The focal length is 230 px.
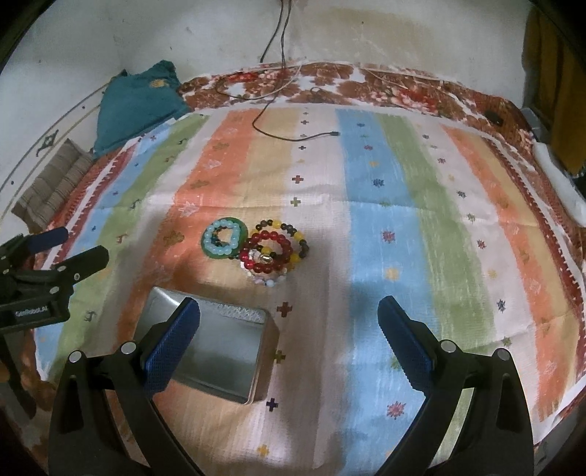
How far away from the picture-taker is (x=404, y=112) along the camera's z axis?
558 millimetres

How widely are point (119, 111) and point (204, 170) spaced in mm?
643

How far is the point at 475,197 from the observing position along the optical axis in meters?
0.343

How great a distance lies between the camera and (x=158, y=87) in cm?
64.9

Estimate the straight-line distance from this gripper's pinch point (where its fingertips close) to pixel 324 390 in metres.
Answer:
0.141

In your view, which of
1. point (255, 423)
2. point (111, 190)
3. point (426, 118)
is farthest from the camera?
point (426, 118)

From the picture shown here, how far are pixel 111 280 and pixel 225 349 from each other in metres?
0.240

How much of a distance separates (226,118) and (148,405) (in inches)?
26.26

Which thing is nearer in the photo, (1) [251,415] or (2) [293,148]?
(1) [251,415]

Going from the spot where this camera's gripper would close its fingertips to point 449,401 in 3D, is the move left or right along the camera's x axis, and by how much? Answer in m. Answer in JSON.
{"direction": "right", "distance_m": 0.046}

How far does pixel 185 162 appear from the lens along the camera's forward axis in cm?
45.0

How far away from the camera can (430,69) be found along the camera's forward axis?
0.615 metres

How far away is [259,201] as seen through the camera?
0.361m

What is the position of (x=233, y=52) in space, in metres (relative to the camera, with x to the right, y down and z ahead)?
(-0.256, -0.815, 0.702)

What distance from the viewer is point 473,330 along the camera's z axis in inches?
8.16

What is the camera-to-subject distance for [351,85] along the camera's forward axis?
25.17 inches

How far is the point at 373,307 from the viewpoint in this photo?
0.248m

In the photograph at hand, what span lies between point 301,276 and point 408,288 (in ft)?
0.460

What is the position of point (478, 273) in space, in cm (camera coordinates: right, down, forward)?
(28.4, 5.2, 25.4)

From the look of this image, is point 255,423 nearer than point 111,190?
Yes

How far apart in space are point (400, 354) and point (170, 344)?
0.098 metres

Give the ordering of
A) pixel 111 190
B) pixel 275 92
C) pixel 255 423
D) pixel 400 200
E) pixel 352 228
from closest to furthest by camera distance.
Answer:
pixel 255 423 < pixel 352 228 < pixel 400 200 < pixel 111 190 < pixel 275 92

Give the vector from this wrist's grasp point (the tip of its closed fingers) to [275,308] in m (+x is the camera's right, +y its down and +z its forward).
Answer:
(-0.021, 0.046, 0.130)

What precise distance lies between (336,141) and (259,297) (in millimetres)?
363

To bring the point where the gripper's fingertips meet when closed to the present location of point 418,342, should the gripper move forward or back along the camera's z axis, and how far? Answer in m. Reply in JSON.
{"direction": "back", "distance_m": 0.058}

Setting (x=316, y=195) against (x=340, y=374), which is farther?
(x=316, y=195)

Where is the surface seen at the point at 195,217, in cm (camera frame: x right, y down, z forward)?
(-16.1, -3.7, 35.1)
